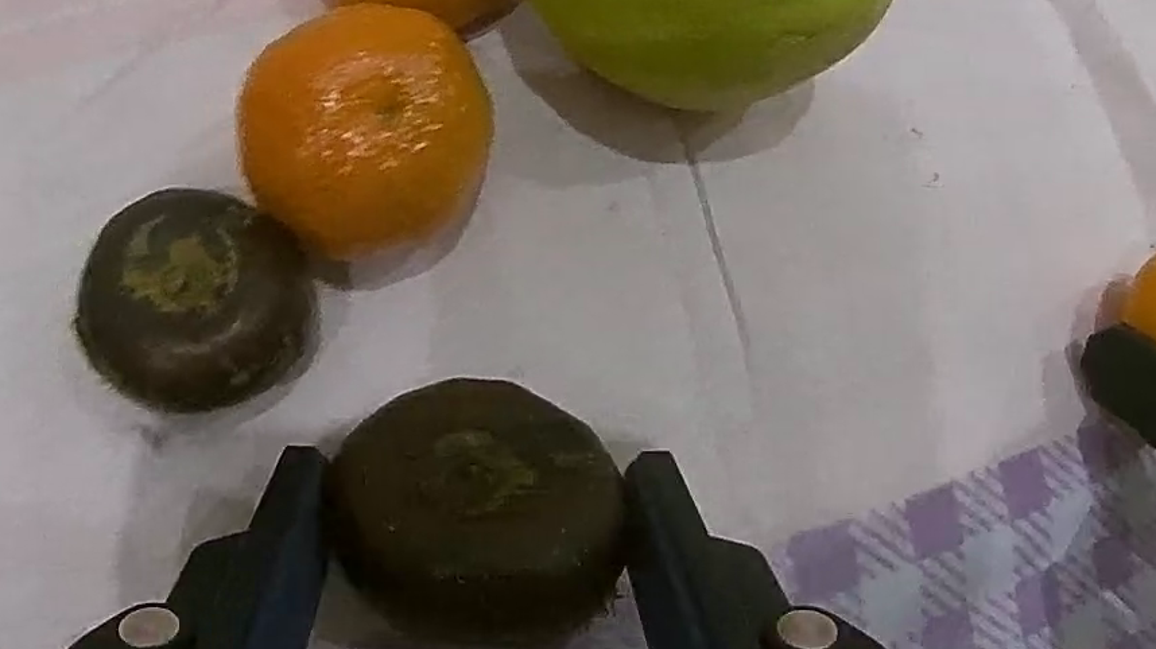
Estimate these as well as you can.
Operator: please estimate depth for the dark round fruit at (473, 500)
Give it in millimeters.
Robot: 101 mm
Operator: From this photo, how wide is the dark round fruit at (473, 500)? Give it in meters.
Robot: 0.039 m
